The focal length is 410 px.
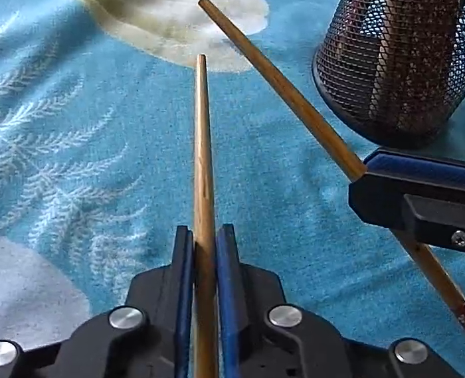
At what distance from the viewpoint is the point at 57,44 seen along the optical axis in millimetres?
177

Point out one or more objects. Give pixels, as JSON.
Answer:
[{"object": "black wire-mesh cylindrical holder", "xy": [417, 37]}]

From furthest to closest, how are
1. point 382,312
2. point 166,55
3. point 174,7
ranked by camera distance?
point 174,7 → point 166,55 → point 382,312

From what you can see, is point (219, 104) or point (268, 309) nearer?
point (268, 309)

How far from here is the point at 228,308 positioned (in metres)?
0.09

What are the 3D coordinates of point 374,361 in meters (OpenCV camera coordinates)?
(0.030, 0.037, 0.078)

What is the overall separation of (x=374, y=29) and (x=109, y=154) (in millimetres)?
122

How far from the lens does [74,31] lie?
18.4 cm

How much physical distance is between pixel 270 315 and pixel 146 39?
15.8 cm

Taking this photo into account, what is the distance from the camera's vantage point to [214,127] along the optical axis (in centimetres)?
17.4

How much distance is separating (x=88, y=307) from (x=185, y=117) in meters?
0.09

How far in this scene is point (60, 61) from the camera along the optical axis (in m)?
0.17

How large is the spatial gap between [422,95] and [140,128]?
0.12 metres

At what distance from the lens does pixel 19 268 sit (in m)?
0.13

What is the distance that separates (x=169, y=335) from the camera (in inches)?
3.17

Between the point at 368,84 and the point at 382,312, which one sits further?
the point at 368,84

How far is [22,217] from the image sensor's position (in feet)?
0.45

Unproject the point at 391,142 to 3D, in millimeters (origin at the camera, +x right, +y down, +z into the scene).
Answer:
(78, -21, 190)
